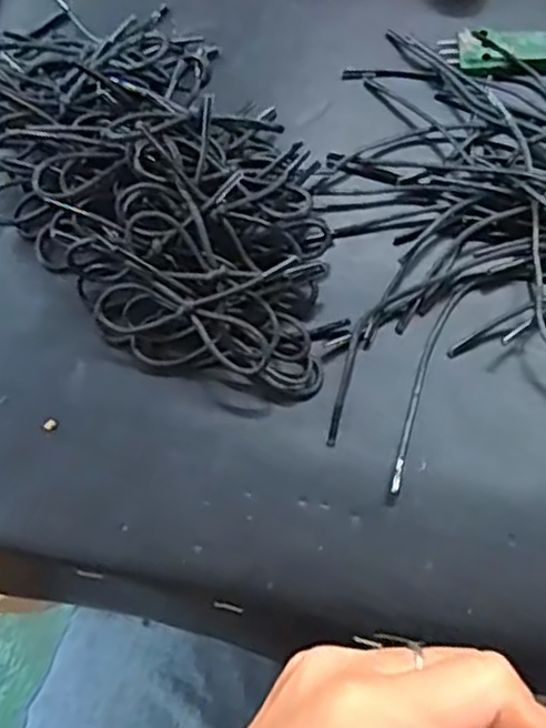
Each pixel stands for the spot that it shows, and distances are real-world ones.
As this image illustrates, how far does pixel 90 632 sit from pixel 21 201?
0.225 metres

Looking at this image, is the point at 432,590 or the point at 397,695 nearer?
the point at 397,695

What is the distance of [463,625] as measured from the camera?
0.279m

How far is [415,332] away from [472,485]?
65 millimetres

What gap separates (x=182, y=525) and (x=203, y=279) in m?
0.093

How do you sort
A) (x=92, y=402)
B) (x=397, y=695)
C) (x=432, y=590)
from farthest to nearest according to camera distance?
(x=92, y=402)
(x=432, y=590)
(x=397, y=695)

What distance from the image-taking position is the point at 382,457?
0.297m

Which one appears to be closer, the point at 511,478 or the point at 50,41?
the point at 511,478

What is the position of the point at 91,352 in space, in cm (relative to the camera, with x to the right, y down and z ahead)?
(-7.3, -0.5, 31.9)

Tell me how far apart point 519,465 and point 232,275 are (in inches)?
5.16

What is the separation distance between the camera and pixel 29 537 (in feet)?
0.997

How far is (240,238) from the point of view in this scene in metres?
0.308

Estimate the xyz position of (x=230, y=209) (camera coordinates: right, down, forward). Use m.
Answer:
(-0.016, -0.060, 0.298)

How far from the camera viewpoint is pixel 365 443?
300 mm

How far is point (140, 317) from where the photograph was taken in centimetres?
31.2

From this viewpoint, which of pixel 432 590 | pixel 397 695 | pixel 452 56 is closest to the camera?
pixel 397 695

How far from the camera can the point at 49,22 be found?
365 mm

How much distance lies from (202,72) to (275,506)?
0.188 meters

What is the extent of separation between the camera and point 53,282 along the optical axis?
1.092 ft

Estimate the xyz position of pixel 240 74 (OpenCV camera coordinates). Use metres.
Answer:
(-0.015, -0.136, 0.356)

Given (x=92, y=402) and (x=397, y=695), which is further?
(x=92, y=402)

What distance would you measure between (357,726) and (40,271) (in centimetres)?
22.2

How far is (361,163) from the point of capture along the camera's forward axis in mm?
335
